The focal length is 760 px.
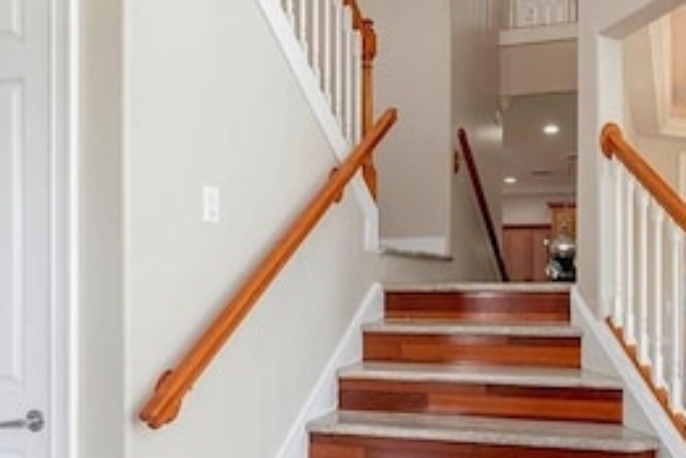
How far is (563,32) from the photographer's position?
5.88 metres

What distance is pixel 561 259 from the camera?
31.3 ft

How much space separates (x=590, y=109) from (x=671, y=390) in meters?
1.31

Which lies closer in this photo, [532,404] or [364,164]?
[532,404]

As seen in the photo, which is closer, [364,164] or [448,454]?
[448,454]

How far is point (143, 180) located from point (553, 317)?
2.08 meters

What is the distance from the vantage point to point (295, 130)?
3.18 metres

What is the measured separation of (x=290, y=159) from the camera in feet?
10.2

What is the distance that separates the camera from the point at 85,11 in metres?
2.33

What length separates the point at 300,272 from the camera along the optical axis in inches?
122

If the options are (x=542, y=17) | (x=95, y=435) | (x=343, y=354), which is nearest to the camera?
(x=95, y=435)

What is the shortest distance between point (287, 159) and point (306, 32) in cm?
62

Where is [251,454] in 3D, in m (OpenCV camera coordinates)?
(-0.31, 0.80, 2.68)

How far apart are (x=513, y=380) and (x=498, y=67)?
12.3 feet

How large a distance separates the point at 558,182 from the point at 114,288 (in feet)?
31.4

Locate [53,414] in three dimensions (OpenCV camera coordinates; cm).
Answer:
(-80, 54, 225)

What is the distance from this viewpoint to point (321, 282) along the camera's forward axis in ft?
10.7

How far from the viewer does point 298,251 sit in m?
3.06

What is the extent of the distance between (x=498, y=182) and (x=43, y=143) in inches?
178

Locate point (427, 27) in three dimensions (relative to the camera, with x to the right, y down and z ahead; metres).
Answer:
(0.61, -1.36, 5.34)

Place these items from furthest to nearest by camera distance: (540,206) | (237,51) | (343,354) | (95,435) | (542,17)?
1. (540,206)
2. (542,17)
3. (343,354)
4. (237,51)
5. (95,435)

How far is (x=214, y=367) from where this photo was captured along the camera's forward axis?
250 cm

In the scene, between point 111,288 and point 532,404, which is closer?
point 111,288
